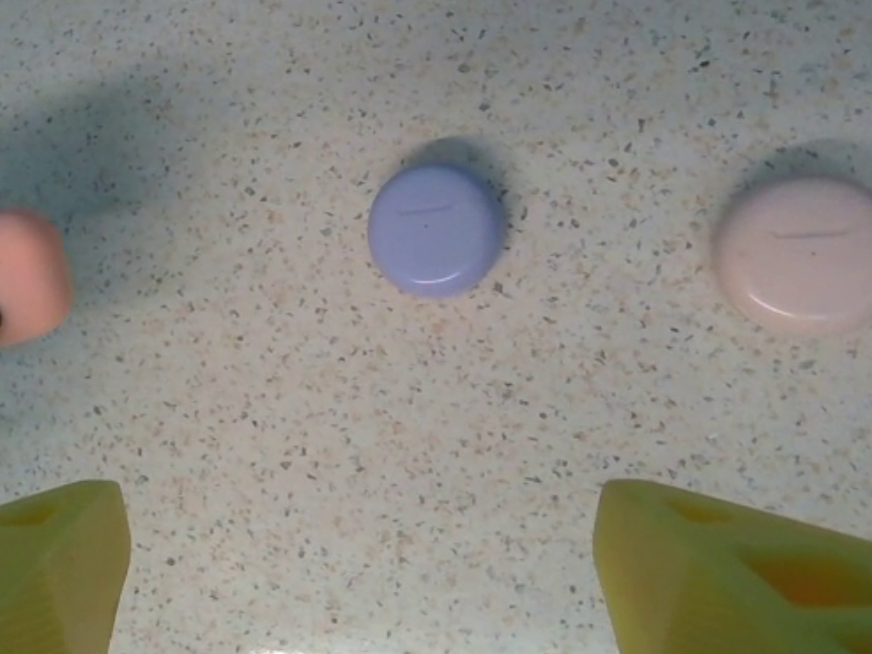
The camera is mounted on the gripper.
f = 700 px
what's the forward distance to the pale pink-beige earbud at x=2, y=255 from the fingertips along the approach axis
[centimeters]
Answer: 12.3 centimeters in the pointing direction.
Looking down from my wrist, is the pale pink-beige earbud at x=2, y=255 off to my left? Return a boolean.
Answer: True
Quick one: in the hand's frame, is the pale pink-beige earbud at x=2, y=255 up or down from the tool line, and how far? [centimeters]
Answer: You'd move 2.1 centimeters down.
